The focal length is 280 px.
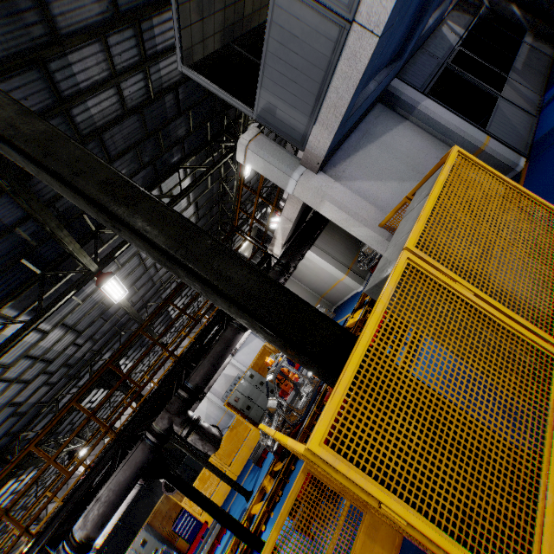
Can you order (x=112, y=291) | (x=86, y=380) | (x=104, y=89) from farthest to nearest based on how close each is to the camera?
1. (x=86, y=380)
2. (x=112, y=291)
3. (x=104, y=89)

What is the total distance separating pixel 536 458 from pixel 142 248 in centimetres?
380

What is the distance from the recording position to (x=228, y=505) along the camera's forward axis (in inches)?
433

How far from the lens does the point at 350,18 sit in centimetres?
344

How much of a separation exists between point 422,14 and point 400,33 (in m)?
1.00

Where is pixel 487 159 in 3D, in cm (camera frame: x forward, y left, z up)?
(686, -522, 290)

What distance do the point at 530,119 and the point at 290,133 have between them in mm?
7347

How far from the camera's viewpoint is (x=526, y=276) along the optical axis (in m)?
2.97

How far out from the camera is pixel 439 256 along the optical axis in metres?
3.02

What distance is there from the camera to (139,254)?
39.6 ft

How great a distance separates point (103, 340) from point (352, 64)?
15.6 meters

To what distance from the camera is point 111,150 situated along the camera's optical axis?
303 inches

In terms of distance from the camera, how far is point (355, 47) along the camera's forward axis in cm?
360

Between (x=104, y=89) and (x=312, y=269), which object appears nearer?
(x=104, y=89)

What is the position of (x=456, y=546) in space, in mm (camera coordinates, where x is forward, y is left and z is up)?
(1810, -1173, -1762)

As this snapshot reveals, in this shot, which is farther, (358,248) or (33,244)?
(358,248)

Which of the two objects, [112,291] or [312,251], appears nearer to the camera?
[112,291]

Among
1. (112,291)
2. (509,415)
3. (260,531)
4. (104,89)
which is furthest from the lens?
(112,291)

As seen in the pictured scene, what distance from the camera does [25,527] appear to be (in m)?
5.26

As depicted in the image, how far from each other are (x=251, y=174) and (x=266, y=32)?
47.2 feet

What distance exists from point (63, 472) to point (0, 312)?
15.5 feet

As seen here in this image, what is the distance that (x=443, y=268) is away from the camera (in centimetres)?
272

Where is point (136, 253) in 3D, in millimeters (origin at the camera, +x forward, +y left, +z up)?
(11820, 6003, 1016)
